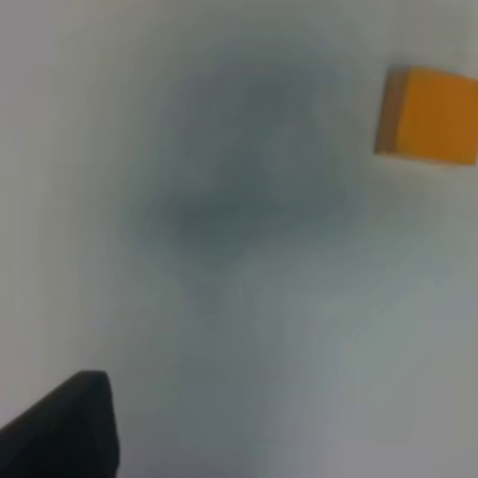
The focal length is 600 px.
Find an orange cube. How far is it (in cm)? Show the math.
Location: (433, 114)
Endpoints: (425, 160), (440, 70)
Size in the image = √((440 − 425)² + (160 − 70)²) = 91 px
Actual size ≈ 4.2 cm
Depth = focal length × actual size ÷ size in the image = 600 × 4.2 ÷ 91 = 27.7 cm
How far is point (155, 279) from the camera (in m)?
0.311
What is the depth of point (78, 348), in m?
0.307
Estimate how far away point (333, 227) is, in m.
0.326
